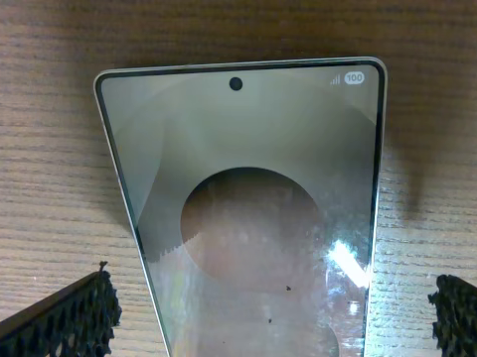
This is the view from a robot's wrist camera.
> fingertips to the phone at pixel <244, 139>, forward component along the gripper's axis only?
1. 0.082 m 2. 0.039 m 3. 0.171 m 4. 0.019 m
4. 0.019 m
> Can you confirm the jaws are lined up with the phone at pixel <244, 139> to within 0.02 m?
1. No 2. Yes
1. No
